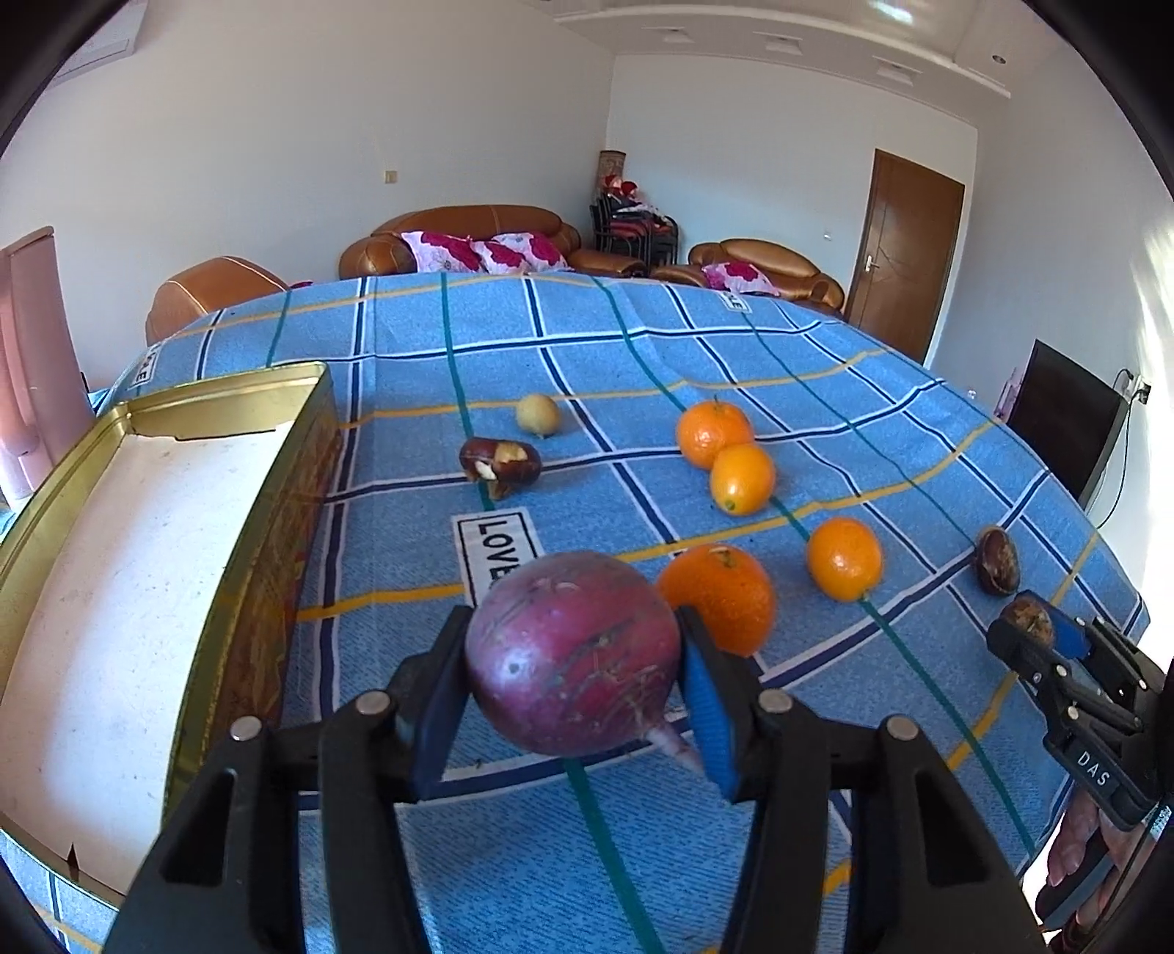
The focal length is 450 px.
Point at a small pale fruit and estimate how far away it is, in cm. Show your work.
Pixel: (538, 415)
Opposite edges: (515, 421), (560, 410)
Apparent size = √((560 - 515)² + (421 - 410)²) = 46 px
True size ≈ 2.8 cm
Depth = focal length × true size / apparent size = 450 × 2.8 / 46 = 27.4 cm
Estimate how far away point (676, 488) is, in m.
0.246
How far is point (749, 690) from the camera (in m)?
0.080
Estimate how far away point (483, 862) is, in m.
0.095
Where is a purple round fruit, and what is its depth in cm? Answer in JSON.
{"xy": [573, 654], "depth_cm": 8.4}
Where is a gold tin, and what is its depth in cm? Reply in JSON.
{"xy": [221, 382], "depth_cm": 22.1}
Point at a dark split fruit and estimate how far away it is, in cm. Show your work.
Pixel: (500, 463)
Opposite edges: (461, 465), (540, 472)
Apparent size = √((540 - 461)² + (472 - 465)²) = 79 px
True size ≈ 3.9 cm
Depth = focal length × true size / apparent size = 450 × 3.9 / 79 = 22.2 cm
